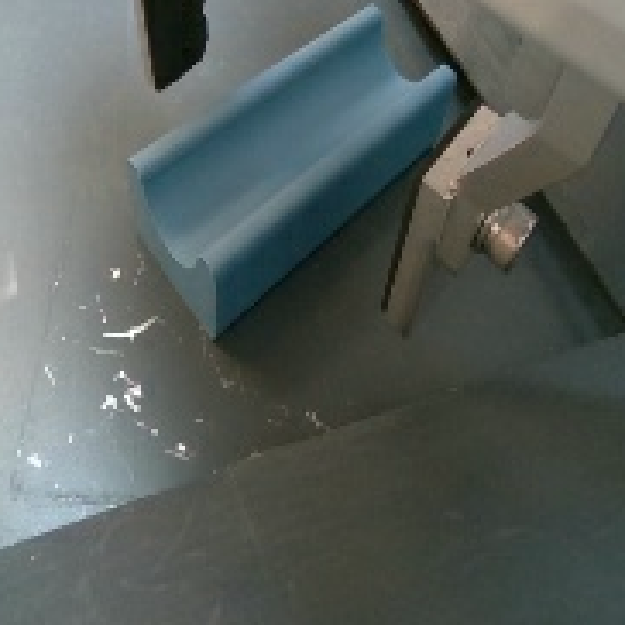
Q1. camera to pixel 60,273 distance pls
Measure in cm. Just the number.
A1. 14.5

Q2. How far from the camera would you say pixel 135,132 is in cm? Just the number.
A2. 17.3

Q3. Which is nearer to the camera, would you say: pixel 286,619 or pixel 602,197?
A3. pixel 286,619

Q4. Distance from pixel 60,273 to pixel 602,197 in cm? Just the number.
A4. 15.8

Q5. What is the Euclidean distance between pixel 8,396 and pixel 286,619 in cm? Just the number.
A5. 8.8

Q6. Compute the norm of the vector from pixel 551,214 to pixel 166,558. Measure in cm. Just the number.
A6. 14.9

